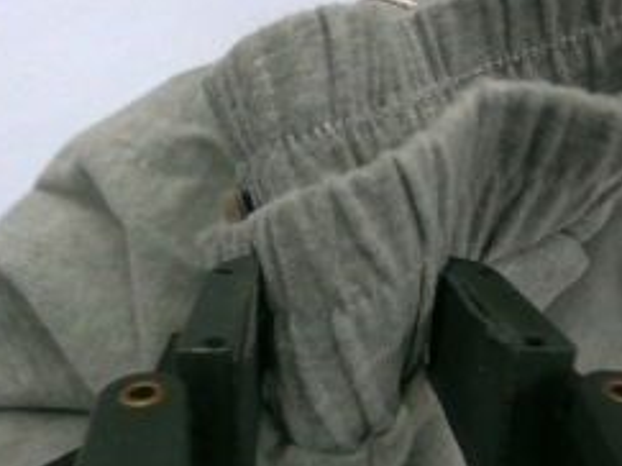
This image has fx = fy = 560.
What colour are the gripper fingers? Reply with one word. Black
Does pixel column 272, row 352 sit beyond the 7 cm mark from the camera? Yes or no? yes
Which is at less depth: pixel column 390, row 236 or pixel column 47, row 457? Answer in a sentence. Of pixel column 390, row 236 and pixel column 47, row 457, nearest the camera position is pixel column 390, row 236.
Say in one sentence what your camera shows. Two black gripper fingers are on either side of a bunched-up fold of grey fabric with a gathered, elastic-looking band.
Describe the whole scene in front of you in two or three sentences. A crumpled grey garment with a gathered, stitched band fills most of the view. Two dark gripper fingers reach in from the bottom, with a fold of the cloth between them. A plain pale surface shows at the upper left.
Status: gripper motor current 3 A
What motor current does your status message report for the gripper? 3 A
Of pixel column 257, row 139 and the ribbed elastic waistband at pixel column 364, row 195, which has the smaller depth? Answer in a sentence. Of pixel column 257, row 139 and the ribbed elastic waistband at pixel column 364, row 195, the one in front from the camera's view is the ribbed elastic waistband at pixel column 364, row 195.
